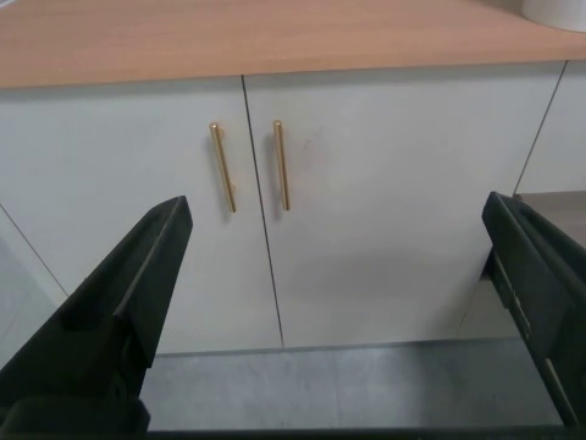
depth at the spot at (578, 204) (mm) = 776
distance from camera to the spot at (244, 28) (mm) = 535
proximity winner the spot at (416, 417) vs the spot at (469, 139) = spot at (469, 139)
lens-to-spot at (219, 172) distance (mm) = 576
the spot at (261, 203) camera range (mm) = 623
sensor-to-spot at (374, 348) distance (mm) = 1011
